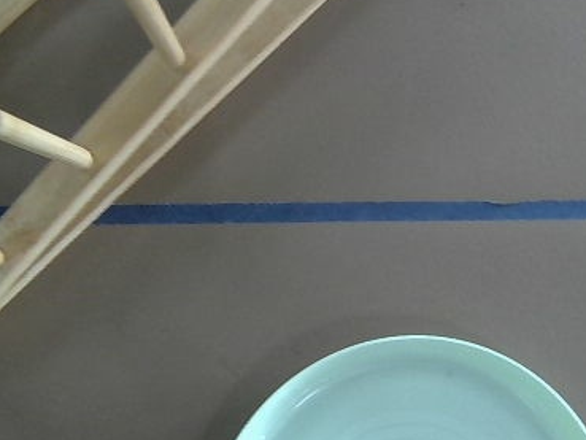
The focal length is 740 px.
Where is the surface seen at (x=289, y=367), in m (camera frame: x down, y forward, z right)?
(0.070, 0.350, -0.001)

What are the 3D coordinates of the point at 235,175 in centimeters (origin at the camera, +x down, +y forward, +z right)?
(-2.2, 36.1, -2.7)

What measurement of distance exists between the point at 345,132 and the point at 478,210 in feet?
0.249

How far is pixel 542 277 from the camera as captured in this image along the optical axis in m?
0.352

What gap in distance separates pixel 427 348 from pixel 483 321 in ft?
0.109

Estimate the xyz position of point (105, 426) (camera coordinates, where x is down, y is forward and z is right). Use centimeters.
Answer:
(9.5, 34.9, -8.5)

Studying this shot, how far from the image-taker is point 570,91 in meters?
0.362

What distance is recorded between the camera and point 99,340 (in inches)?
13.92

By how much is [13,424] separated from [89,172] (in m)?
0.127

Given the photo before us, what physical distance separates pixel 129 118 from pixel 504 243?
0.184 meters

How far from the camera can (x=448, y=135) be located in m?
0.361

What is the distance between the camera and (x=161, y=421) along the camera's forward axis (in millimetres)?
349

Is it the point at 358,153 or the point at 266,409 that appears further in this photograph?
the point at 358,153

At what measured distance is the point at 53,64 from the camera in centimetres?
37.0

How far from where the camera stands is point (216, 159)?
36.2 centimetres

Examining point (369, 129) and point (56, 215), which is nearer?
point (56, 215)

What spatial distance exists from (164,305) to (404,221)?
0.397 ft

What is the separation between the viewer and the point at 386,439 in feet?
1.115

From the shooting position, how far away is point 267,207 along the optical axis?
359 mm

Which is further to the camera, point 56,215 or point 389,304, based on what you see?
point 389,304

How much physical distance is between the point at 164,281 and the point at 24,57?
0.130 metres
